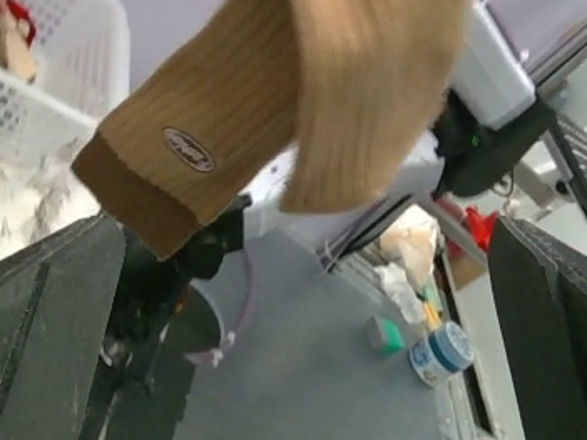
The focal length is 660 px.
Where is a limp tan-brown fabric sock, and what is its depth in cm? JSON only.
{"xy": [323, 54], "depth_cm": 20.2}
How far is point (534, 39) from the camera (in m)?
0.82
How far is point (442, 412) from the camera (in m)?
0.90
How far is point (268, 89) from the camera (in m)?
0.22
